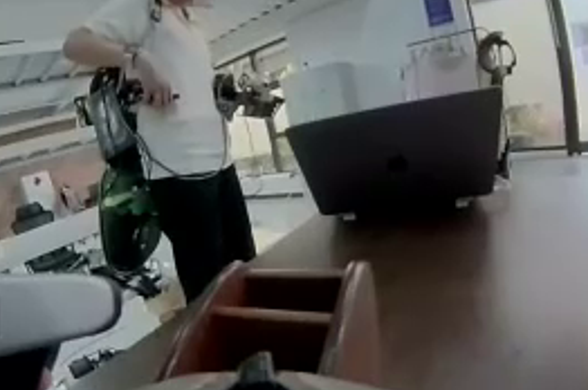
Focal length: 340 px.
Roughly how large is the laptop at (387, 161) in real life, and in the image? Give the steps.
True span ≈ 29.4 cm
Endpoints: (305, 176), (499, 142)
Span in pixels = √((499 − 305)² + (176 − 142)²) = 197 px
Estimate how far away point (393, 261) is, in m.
0.448
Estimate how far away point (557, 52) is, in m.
2.767
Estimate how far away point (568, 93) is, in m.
2.841
